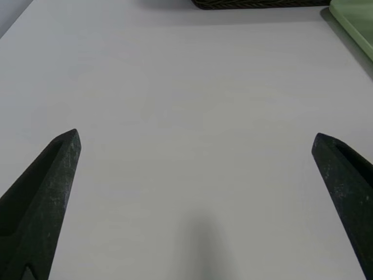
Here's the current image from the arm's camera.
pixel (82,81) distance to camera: 12.8 inches
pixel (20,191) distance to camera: 3.3 inches
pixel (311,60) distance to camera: 13.5 inches
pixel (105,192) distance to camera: 8.6 inches
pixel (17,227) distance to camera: 2.9 inches
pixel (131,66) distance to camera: 13.5 inches
